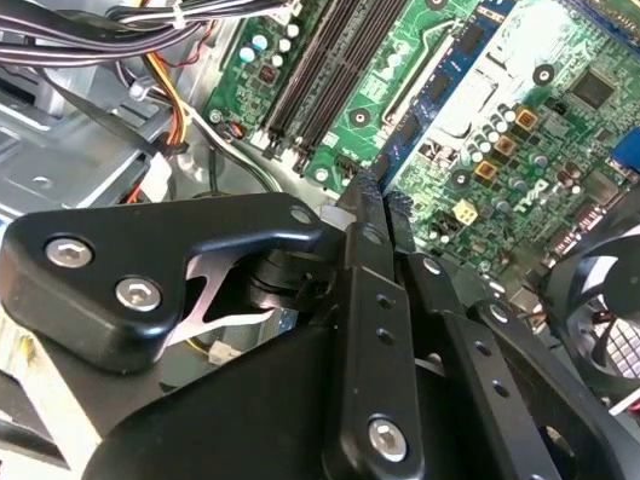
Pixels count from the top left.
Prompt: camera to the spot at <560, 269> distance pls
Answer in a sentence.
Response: I'd estimate 265 mm.

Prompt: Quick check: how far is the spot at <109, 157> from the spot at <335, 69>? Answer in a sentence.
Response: They're about 127 mm apart.

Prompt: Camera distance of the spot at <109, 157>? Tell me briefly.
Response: Roughly 207 mm.

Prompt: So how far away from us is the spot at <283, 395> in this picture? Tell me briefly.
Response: Roughly 71 mm from the viewpoint.

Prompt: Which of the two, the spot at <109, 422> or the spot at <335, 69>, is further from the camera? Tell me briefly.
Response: Looks like the spot at <335, 69>.

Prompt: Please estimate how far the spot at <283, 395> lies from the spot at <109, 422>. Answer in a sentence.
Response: That's roughly 24 mm.

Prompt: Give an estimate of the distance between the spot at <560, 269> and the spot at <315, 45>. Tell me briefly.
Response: Roughly 183 mm in a straight line.

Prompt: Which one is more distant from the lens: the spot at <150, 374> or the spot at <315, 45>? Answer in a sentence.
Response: The spot at <315, 45> is further away.

